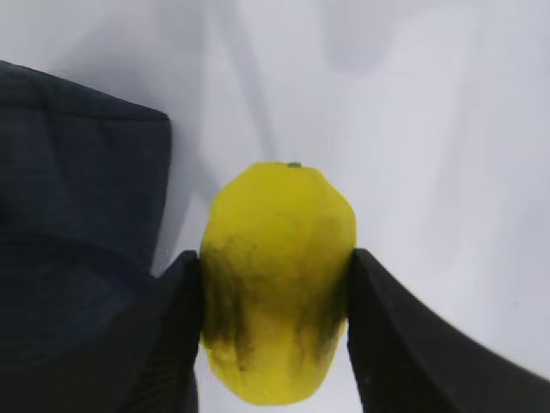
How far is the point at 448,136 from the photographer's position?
263mm

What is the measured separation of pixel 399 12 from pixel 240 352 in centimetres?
23.4

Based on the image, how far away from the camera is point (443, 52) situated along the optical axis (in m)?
0.26

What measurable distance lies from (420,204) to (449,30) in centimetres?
10.7

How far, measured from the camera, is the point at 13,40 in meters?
0.33

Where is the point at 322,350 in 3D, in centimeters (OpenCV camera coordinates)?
(1.2, 4.2, 11.1)

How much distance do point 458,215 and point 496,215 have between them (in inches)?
0.84

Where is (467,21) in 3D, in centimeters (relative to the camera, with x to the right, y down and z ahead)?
(11.5, -10.2, 25.6)

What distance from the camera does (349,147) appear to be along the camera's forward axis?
0.28 m

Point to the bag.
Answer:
(76,216)

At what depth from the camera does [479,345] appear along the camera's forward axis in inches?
2.94

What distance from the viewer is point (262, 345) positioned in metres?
0.11

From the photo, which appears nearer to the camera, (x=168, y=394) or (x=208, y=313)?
(x=168, y=394)

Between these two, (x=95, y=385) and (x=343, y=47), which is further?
(x=343, y=47)

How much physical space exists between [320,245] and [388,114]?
0.19 meters

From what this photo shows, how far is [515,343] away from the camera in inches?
10.30

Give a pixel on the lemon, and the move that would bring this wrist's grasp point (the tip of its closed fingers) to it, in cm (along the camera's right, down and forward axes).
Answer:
(280,274), offset (0.2, -0.5, -1.9)

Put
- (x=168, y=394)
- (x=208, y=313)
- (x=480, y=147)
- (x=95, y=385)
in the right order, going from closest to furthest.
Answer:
(x=95, y=385) < (x=168, y=394) < (x=208, y=313) < (x=480, y=147)

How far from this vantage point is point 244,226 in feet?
0.34
